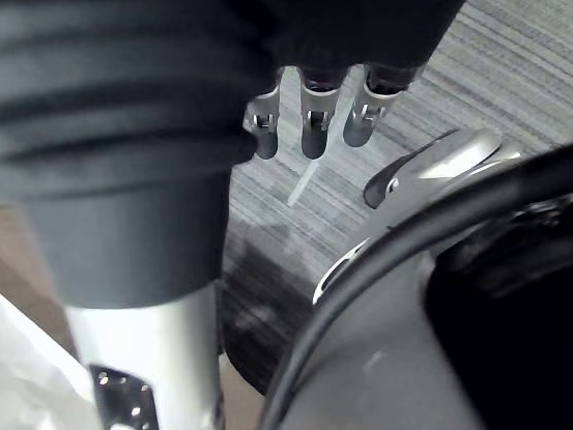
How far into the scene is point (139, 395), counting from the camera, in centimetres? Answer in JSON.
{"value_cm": 6.3}

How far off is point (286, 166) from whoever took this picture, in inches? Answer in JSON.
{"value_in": 25.1}

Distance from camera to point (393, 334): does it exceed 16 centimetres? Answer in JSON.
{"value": false}

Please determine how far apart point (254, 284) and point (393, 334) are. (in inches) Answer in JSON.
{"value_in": 24.1}

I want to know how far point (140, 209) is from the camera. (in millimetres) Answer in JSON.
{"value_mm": 53}

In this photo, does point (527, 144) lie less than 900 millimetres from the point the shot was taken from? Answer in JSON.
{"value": true}

